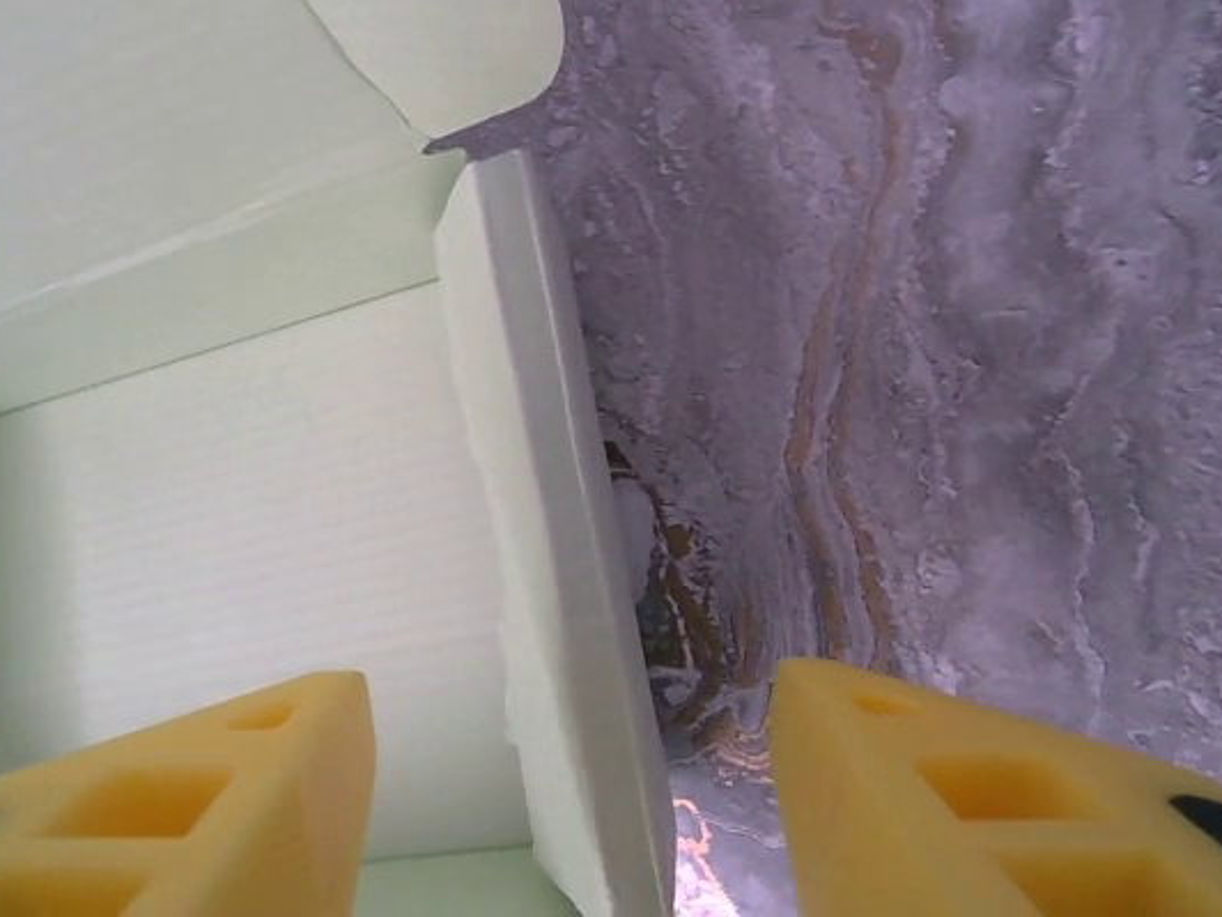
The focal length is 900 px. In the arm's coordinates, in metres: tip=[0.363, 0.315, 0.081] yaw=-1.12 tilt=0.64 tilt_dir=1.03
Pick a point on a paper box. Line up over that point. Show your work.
Paper box: at (207, 401)
Going straight down, the gripper lands at: (709, 602)
Error right in the image ≈ -0.101 m
Error up in the image ≈ 0.037 m
Image right, in the arm's axes = (cos(yaw), sin(yaw)) = (cos(-1.12), sin(-1.12)) = (0.436, -0.900)
Image up, in the arm's axes = (-sin(yaw), cos(yaw)) = (0.900, 0.436)
Move = error right * image right + error up * image up = -0.101 * (0.436, -0.900) + 0.037 * (0.900, 0.436) = (-0.011, 0.107) m
New position = tip + move = (0.363, 0.315) + (-0.011, 0.107) = (0.352, 0.422) m
Distance to move = sqrt((-0.011)^2 + 0.107^2) = 0.108 m
Lined up before the move (within 0.02 m)? 0.108 >= 0.02, so no
